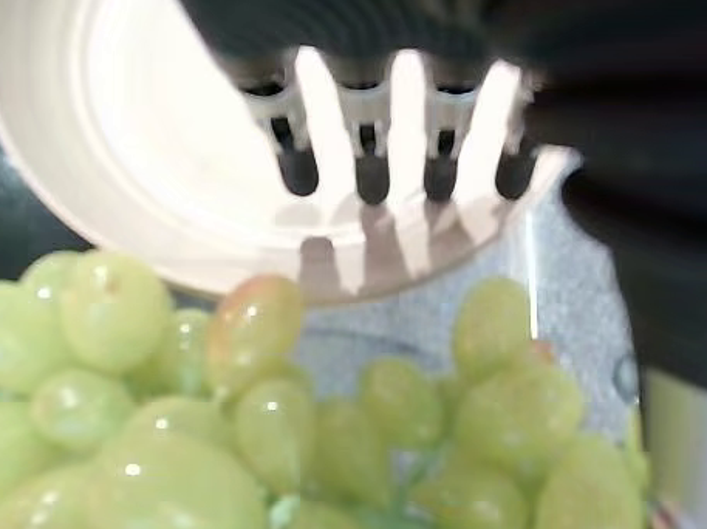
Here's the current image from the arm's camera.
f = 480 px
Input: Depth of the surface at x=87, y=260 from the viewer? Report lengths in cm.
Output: 13.7 cm
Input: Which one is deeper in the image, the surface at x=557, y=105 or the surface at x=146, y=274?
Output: the surface at x=146, y=274
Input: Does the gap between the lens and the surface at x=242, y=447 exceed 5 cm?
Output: yep
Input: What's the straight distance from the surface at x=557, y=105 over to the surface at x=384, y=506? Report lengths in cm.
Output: 9.7 cm
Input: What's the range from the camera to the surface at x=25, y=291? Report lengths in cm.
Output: 14.2 cm
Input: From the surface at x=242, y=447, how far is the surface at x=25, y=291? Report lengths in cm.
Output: 7.6 cm
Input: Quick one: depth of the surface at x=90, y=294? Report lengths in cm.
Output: 13.1 cm
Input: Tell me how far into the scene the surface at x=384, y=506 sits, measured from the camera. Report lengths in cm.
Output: 11.4 cm
